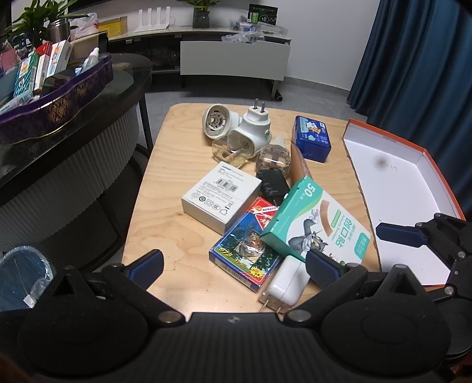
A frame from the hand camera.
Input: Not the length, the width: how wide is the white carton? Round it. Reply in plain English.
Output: Around 6 cm across.
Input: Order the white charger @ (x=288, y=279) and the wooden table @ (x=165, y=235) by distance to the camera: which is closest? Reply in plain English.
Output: The white charger is closer to the camera.
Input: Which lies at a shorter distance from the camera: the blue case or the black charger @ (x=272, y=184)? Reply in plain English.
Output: The black charger, by the look of it.
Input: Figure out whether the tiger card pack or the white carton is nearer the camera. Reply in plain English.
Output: Going with the tiger card pack.
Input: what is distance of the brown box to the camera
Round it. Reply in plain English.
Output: 26 cm from the camera.
